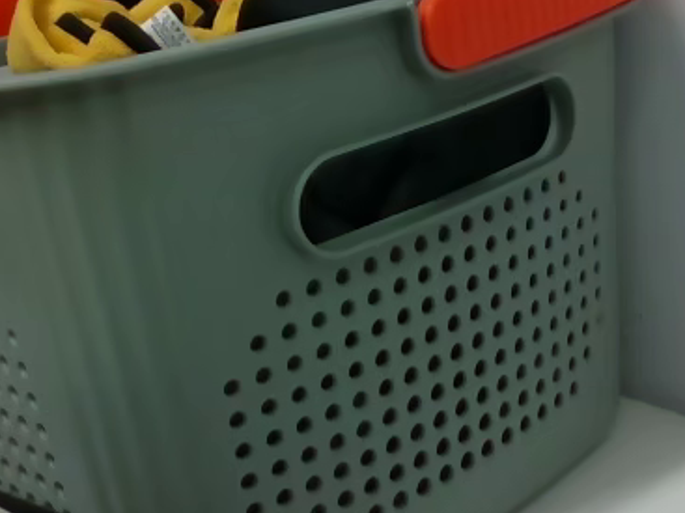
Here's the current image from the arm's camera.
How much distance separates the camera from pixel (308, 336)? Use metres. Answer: 0.320 metres.
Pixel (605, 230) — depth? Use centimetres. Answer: 40.4 centimetres.
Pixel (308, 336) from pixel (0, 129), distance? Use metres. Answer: 0.101 metres.
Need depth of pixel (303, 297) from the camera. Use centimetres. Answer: 31.6 centimetres.
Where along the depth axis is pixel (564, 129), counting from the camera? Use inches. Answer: 14.8 inches.
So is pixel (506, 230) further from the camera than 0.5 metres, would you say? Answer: No.
